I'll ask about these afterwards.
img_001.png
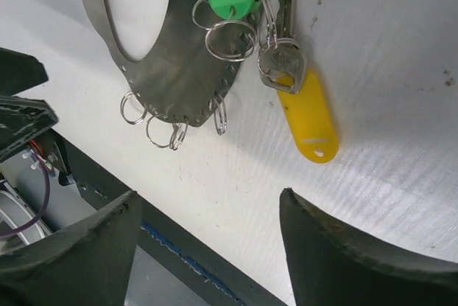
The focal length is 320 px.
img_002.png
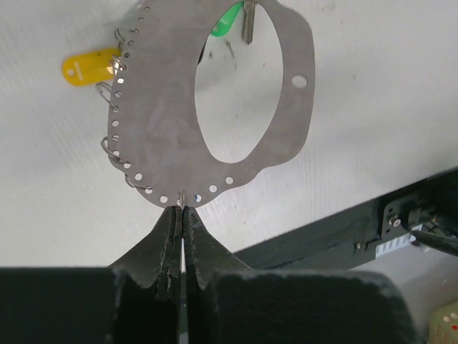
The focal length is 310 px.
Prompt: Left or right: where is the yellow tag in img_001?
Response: right

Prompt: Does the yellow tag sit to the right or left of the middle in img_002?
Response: left

